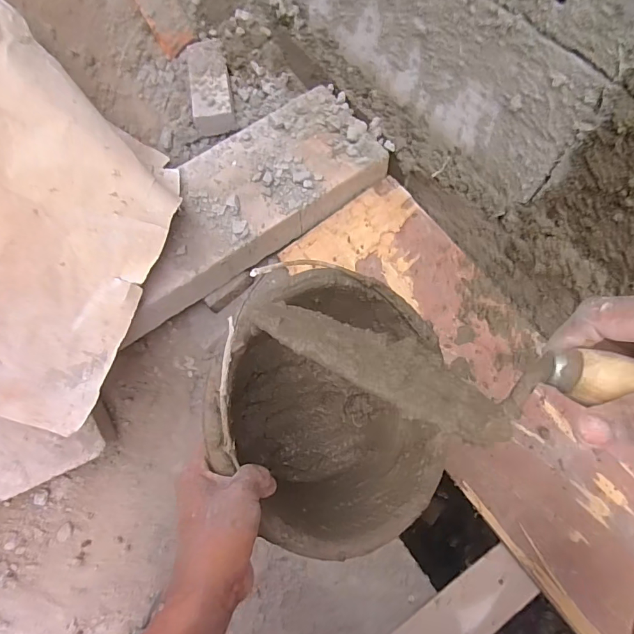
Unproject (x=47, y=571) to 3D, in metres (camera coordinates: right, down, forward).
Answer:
(-0.423, 0.399, 0.667)

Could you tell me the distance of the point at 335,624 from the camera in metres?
0.604

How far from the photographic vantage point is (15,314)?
53.9 centimetres

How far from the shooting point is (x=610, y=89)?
1.394 feet

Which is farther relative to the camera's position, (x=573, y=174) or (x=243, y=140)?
(x=243, y=140)

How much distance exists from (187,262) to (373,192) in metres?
0.334

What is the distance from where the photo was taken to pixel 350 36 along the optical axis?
684 mm

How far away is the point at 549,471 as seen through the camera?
1.998 ft

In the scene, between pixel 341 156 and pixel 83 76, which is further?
pixel 83 76

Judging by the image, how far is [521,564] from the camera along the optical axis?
58.1cm

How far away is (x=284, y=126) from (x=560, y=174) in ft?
1.406

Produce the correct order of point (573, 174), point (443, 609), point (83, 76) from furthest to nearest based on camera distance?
point (83, 76), point (443, 609), point (573, 174)

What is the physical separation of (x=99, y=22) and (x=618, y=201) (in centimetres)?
95.7

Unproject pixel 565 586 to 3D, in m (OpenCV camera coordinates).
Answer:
(0.328, 0.356, 0.562)

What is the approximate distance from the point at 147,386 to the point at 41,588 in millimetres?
339

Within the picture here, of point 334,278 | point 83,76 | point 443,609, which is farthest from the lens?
point 83,76

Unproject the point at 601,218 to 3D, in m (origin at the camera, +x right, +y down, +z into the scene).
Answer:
(0.336, -0.117, 0.502)

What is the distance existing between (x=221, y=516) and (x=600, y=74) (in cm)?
53.1

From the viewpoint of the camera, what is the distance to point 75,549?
681mm

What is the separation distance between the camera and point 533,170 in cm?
54.5

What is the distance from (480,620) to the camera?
585mm

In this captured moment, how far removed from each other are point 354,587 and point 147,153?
807 millimetres

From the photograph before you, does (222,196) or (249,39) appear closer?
(222,196)
